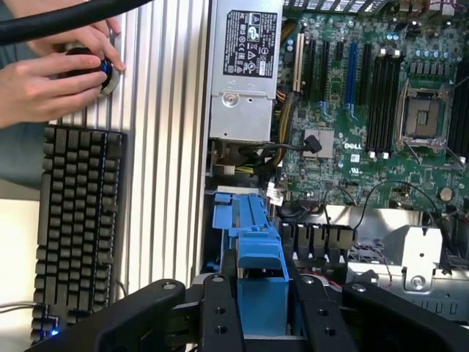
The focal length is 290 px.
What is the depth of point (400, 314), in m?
0.087
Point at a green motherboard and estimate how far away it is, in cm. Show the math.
Position in the image: (347, 88)
Opposite edges: (372, 187), (377, 18)
Span in pixels = √((377 − 372)² + (187 − 18)²) = 169 px
Real span ≈ 25.6 cm
Depth = focal length × real span / span in pixels = 290 × 25.6 / 169 = 43.9 cm
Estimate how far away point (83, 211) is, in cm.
45.0
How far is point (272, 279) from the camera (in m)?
0.113
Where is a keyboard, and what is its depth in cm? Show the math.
Position in the image: (83, 159)
Opposite edges: (38, 233), (115, 239)
Span in pixels = √((115 − 38)² + (239 − 233)²) = 77 px
Real span ≈ 11.9 cm
Depth = focal length × real span / span in pixels = 290 × 11.9 / 77 = 44.8 cm
